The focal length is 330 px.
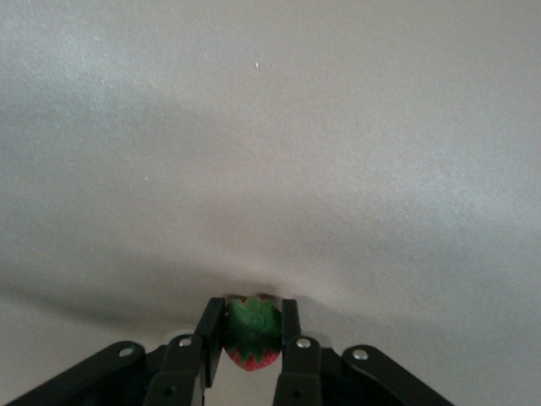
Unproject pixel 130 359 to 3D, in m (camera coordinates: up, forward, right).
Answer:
(-0.050, 0.106, -0.046)

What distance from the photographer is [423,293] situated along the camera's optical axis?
16.9 centimetres

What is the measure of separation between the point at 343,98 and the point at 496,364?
166 millimetres

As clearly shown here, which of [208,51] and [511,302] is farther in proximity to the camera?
[511,302]

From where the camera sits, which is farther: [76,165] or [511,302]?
[511,302]

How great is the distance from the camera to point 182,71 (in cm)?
14.8

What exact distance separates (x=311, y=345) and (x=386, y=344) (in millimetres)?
76

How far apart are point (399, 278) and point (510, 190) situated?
71mm

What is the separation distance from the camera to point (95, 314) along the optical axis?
162 millimetres

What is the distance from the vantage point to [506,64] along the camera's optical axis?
155 mm

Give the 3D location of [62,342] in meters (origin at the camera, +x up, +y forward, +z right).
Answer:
(-0.068, 0.163, -0.106)

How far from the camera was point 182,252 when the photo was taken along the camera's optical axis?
0.16m

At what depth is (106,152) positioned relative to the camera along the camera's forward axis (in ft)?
0.50

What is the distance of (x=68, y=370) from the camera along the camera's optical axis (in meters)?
0.10

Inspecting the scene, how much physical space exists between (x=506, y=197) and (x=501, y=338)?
0.08 metres

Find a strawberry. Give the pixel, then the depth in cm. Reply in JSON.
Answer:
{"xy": [250, 331], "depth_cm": 14.3}

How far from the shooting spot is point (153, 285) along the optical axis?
161 millimetres
